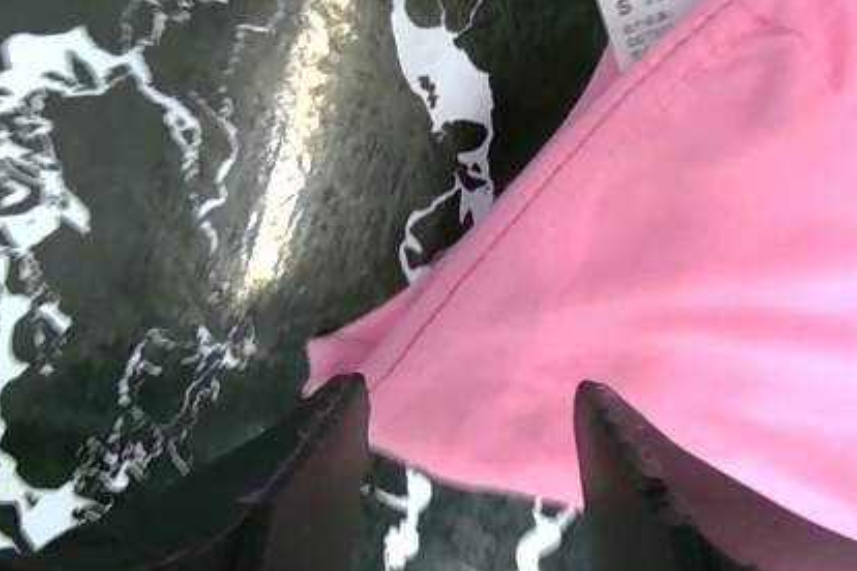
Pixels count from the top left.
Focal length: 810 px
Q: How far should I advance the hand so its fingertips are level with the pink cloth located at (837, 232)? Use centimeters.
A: 3.3
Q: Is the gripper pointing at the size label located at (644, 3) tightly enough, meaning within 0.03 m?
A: no
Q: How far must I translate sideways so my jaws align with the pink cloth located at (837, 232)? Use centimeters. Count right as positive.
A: 7.3
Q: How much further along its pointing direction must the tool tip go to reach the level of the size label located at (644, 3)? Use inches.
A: 2.4
